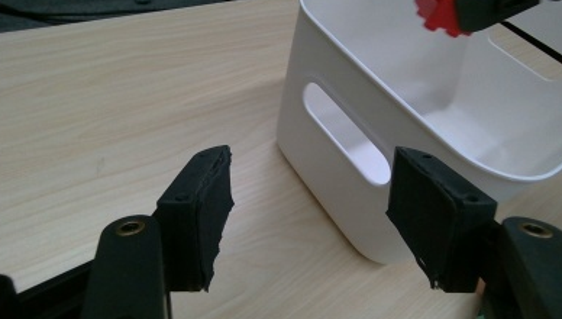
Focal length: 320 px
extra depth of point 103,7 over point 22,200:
121.0 cm
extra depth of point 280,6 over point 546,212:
15.7 cm
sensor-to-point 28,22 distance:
129.7 cm
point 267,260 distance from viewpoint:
24.6 cm
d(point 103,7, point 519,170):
171.6 cm
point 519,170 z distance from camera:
32.0 cm
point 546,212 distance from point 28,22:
175.6 cm
